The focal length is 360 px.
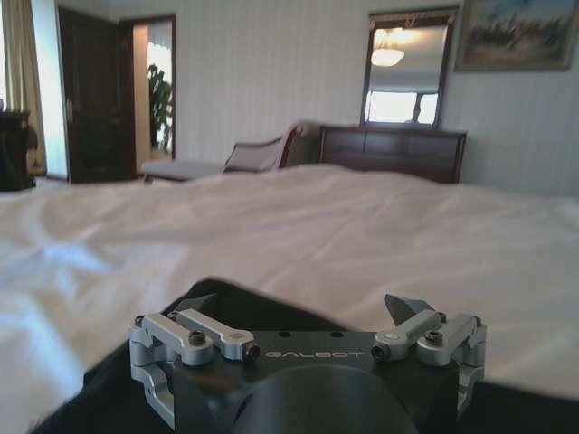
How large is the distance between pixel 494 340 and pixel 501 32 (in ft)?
11.13

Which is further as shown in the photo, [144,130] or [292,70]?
[144,130]

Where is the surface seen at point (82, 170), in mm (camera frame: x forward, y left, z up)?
(4272, 2457, 602)

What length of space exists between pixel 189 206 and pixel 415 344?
0.54 meters

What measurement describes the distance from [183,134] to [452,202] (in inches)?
160.07

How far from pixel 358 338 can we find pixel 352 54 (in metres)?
3.65

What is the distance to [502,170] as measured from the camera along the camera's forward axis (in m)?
2.98

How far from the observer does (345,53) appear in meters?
3.38

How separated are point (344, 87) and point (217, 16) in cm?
171.4

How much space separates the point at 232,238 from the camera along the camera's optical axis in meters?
0.46

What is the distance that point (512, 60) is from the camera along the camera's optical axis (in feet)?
9.23

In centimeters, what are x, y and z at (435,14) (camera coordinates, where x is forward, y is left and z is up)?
(295.5, -126.8, 173.1)

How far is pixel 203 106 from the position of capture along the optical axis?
13.814 ft

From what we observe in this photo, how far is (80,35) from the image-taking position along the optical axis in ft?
13.07

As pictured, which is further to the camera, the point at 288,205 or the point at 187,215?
the point at 288,205

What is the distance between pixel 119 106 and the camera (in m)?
4.53

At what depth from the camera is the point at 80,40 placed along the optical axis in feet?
13.10

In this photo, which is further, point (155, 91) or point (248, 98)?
point (155, 91)

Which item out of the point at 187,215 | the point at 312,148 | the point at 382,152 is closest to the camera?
the point at 187,215

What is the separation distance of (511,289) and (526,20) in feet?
10.87

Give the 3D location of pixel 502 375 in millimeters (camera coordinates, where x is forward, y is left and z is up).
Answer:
(222, -137, -99)

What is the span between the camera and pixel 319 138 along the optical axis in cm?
315.4

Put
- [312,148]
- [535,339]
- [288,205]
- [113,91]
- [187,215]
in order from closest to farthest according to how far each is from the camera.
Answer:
1. [535,339]
2. [187,215]
3. [288,205]
4. [312,148]
5. [113,91]
